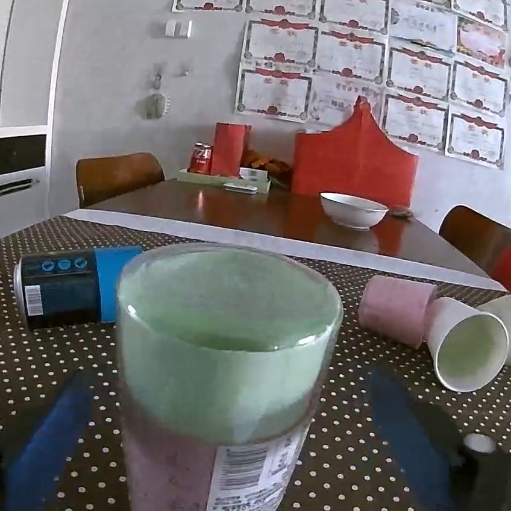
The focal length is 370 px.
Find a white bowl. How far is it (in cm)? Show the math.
Pixel: (349, 211)
Opposite edges: (322, 205), (382, 219)
Size in pixels = √((382 - 322)² + (219 - 205)²) = 62 px
Real size ≈ 14.7 cm
Depth = focal length · real size / size in pixels = 370 · 14.7 / 62 = 87.7 cm
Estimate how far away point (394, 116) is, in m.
1.24
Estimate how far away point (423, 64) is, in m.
1.14
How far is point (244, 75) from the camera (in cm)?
129.8
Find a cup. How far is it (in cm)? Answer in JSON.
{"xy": [228, 336], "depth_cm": 8.8}
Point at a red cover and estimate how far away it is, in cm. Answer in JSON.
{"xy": [352, 159], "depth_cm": 113.3}
